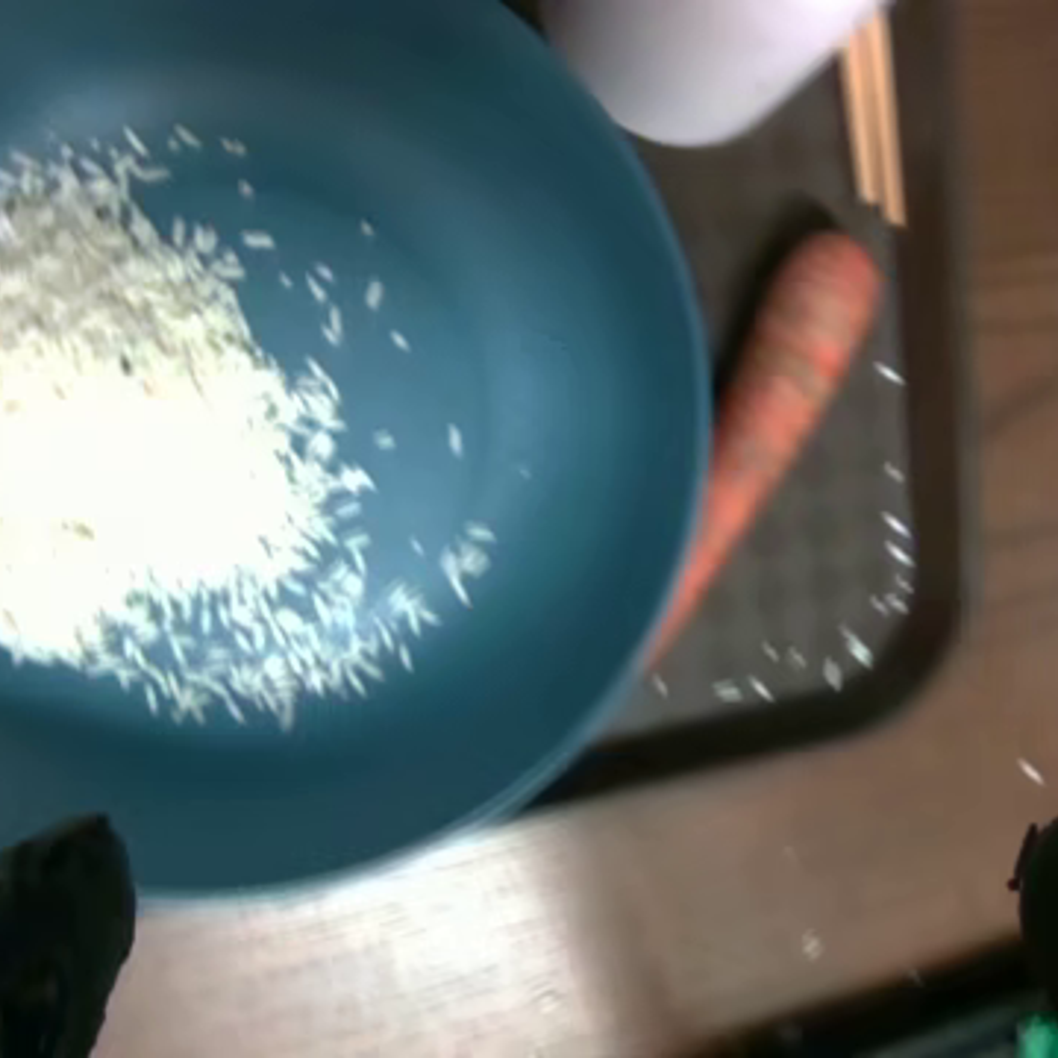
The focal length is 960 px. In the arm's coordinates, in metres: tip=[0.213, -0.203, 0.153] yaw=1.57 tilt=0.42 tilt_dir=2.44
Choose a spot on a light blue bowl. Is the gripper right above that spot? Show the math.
Light blue bowl: at (407, 113)
Where the gripper would land: (397, 579)
Error right in the image ~ 0.001 m
Error up in the image ~ 0.110 m
Image right, in the arm's axes = (cos(yaw), sin(yaw)) = (cos(1.57), sin(1.57)) = (0.001, 1.000)
Image up, in the arm's axes = (-sin(yaw), cos(yaw)) = (-1.000, 0.001)
Move = error right * image right + error up * image up = 0.001 * (0.001, 1.000) + 0.110 * (-1.000, 0.001) = (-0.110, 0.001) m
Target = tip + move = (0.213, -0.203) + (-0.110, 0.001) = (0.103, -0.202) m
Length of the move = sqrt((-0.110)**2 + 0.001**2) = 0.110 m
Lined up (within 0.02 m)? 0.110 >= 0.02, so no
